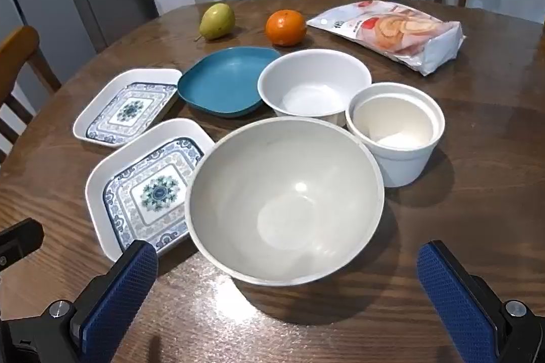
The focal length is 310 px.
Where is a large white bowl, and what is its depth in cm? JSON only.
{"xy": [286, 201], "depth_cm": 26.5}
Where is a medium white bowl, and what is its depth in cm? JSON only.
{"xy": [314, 85], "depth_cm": 36.2}
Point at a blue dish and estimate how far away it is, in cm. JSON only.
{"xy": [226, 80], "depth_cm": 40.2}
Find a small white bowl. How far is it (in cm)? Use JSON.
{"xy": [397, 130], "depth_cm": 29.1}
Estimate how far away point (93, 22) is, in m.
1.015
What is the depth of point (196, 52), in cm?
48.0
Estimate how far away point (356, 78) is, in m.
0.324
